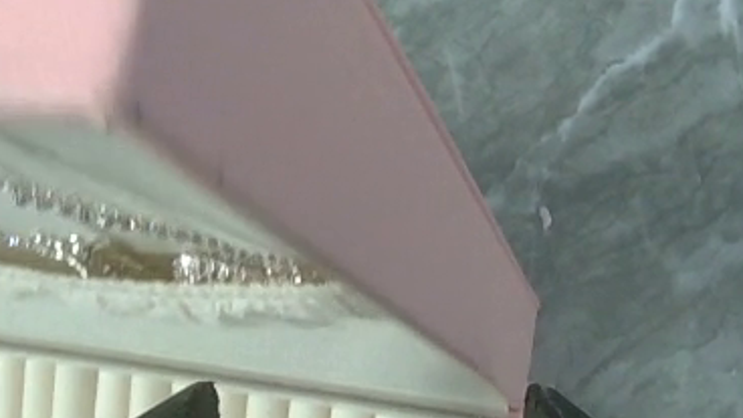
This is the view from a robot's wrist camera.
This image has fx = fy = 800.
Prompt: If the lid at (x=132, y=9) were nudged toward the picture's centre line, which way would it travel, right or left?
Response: Right

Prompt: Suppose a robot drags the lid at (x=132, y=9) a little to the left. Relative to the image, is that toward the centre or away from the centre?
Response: Away from the centre

